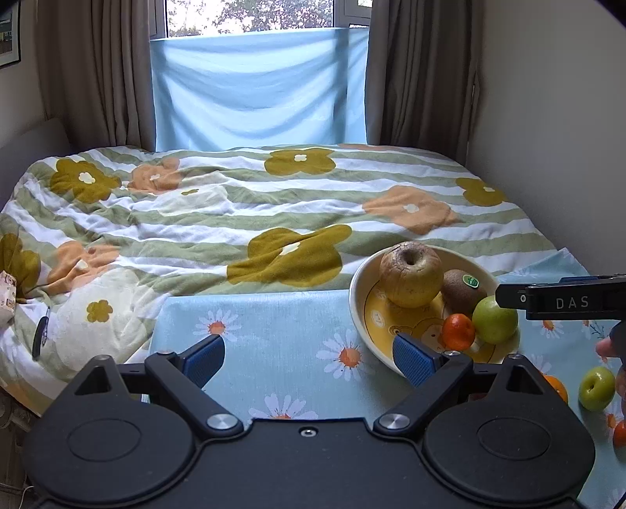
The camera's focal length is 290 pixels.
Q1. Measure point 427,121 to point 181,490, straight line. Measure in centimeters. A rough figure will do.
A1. 160 cm

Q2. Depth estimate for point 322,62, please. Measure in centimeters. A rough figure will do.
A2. 120 cm

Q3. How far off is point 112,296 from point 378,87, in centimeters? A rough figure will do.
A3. 139 cm

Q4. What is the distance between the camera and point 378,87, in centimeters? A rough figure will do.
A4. 119 cm

